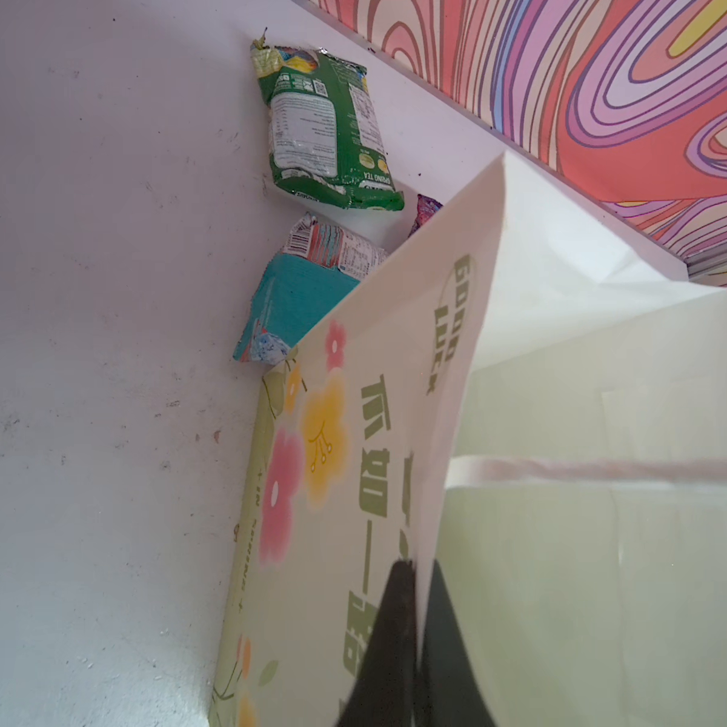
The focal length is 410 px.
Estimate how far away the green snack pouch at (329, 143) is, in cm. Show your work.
Real span ≈ 13.5 cm
Opposite edges: (313, 51), (341, 207)
Span in pixels = √((341 - 313)² + (207 - 51)²) = 158 px
Distance from the camera = focal length · real span / span in pixels = 410 · 13.5 / 158 = 35.0 cm
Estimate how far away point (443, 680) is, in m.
0.06
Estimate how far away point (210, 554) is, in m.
0.27
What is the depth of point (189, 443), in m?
0.28
